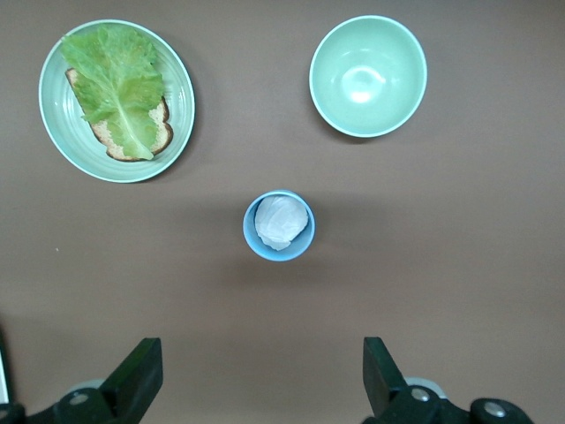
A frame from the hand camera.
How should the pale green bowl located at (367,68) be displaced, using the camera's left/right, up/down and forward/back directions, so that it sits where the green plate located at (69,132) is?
15.3 inches left, 2.9 inches down, 0.8 inches forward
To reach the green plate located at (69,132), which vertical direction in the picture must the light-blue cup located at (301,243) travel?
up
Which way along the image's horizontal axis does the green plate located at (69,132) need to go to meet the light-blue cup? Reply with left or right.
right
